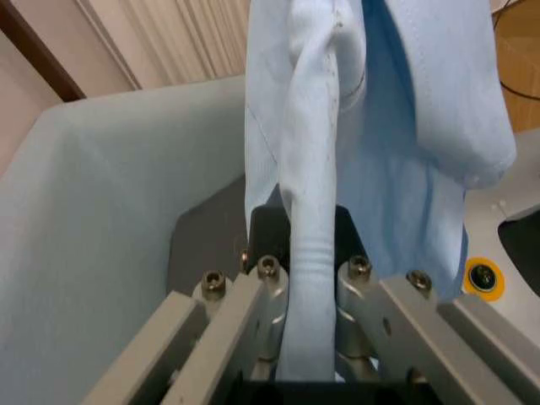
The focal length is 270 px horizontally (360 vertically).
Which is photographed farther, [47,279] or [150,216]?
[150,216]

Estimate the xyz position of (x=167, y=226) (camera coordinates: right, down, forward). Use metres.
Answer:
(-0.308, 0.053, 0.843)

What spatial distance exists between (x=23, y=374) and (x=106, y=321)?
0.17 meters

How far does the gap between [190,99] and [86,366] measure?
0.48 meters

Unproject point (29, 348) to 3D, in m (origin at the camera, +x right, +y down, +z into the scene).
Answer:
(-0.390, 0.179, 0.446)

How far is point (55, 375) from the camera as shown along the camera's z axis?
1.545 feet

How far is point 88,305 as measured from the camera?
57.0 centimetres

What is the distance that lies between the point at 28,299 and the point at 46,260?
2.57 inches

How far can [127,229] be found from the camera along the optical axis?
735 mm

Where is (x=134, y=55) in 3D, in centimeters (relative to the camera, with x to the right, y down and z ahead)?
(-53.2, -44.6, 108.9)

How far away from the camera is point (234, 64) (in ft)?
4.03

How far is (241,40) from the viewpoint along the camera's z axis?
1170 millimetres

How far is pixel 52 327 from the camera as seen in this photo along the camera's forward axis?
489mm

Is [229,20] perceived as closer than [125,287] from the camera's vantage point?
No

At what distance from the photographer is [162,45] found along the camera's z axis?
109.4 centimetres

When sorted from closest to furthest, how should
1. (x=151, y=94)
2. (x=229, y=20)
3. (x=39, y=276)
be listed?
(x=39, y=276) → (x=151, y=94) → (x=229, y=20)

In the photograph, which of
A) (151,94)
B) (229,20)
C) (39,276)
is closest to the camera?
(39,276)

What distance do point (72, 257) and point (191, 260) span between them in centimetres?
28.4

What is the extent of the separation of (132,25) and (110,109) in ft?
1.49

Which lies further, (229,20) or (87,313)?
(229,20)

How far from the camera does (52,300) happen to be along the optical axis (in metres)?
0.50

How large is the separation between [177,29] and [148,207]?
600 millimetres

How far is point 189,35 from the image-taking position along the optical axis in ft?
3.61
